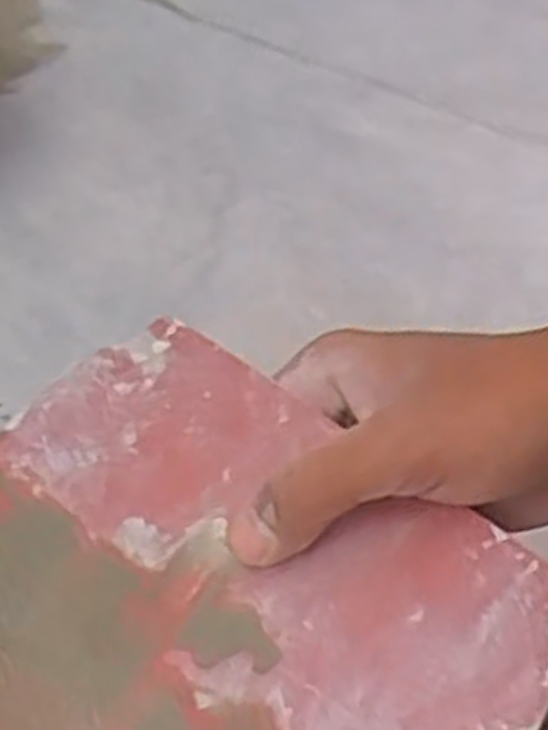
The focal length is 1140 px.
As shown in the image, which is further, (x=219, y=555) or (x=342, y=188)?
(x=342, y=188)

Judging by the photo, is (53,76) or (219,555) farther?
(53,76)

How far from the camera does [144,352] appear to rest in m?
0.37

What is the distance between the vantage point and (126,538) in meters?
0.34

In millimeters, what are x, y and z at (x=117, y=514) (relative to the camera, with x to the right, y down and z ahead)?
(-48, 46, 348)

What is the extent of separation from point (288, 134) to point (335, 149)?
0.03 m

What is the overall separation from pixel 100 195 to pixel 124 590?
0.34 m

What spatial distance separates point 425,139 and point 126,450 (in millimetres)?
436

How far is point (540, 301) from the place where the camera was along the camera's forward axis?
23.26 inches

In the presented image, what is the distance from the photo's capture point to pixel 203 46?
78.3cm

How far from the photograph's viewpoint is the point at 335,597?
12.82 inches

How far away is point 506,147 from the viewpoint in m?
0.74

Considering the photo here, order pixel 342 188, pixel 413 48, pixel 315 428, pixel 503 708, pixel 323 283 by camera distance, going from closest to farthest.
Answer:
pixel 503 708 → pixel 315 428 → pixel 323 283 → pixel 342 188 → pixel 413 48

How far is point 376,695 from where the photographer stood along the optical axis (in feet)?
1.04

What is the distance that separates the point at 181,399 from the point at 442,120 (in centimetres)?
45.6

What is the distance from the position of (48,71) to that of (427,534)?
1.637 feet

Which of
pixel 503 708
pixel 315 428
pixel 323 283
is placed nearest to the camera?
pixel 503 708

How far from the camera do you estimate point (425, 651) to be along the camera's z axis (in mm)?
319

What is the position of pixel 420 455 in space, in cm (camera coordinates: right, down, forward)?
(4.0, 2.5, 31.5)

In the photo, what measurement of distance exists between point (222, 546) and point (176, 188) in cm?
34.8

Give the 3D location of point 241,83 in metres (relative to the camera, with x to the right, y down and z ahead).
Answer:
(-0.022, -0.175, 0.750)

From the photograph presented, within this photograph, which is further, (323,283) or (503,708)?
(323,283)

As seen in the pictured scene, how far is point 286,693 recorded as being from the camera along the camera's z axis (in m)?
0.32
